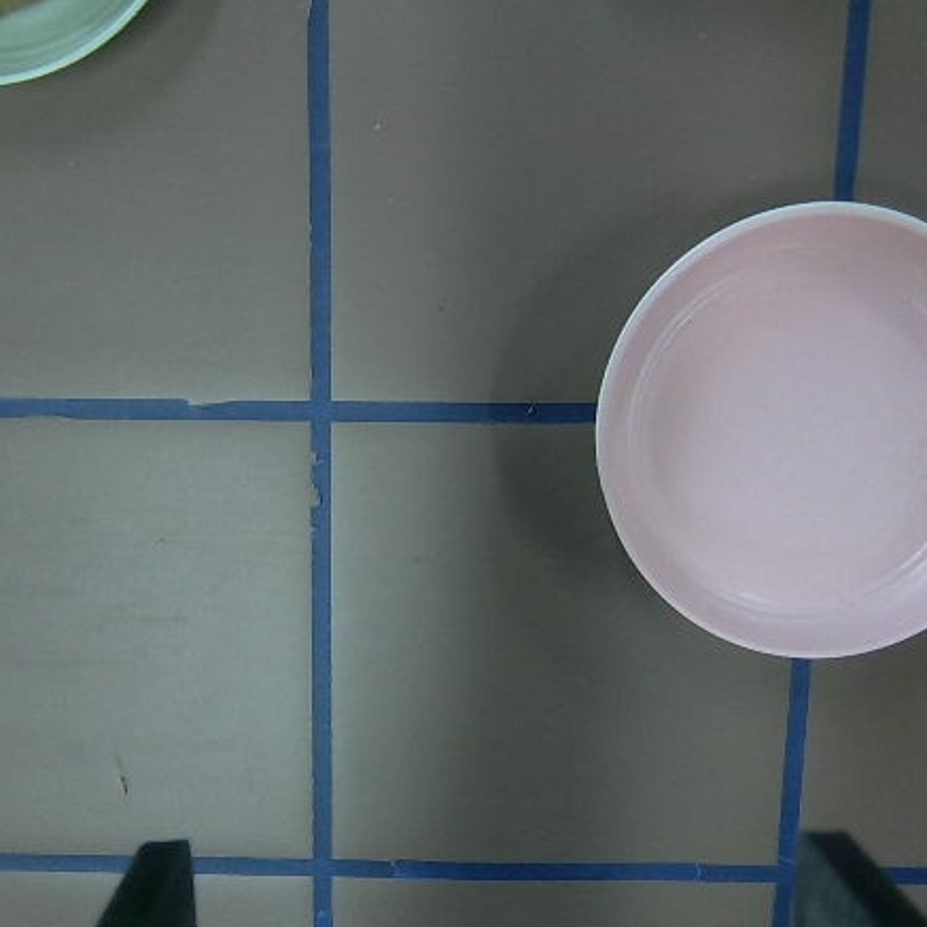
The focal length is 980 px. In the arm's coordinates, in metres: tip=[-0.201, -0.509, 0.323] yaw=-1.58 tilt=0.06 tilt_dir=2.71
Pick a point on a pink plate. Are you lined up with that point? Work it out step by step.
Pink plate: at (821, 410)
Where the gripper would land: (452, 512)
Error right in the picture ~ 0.178 m
Error up in the picture ~ 0.050 m
Picture right, in the arm's axes = (cos(yaw), sin(yaw)) = (cos(-1.58), sin(-1.58)) = (-0.009, -1.000)
Picture up, in the arm's axes = (-sin(yaw), cos(yaw)) = (1.000, -0.009)
Move = error right * picture right + error up * picture up = 0.178 * (-0.009, -1.000) + 0.050 * (1.000, -0.009) = (0.048, -0.178) m
Target = tip + move = (-0.201, -0.509) + (0.048, -0.178) = (-0.153, -0.687) m
Length of the move = sqrt(0.048**2 + (-0.178)**2) = 0.184 m
Lined up (within 0.02 m)? 0.184 >= 0.02, so no
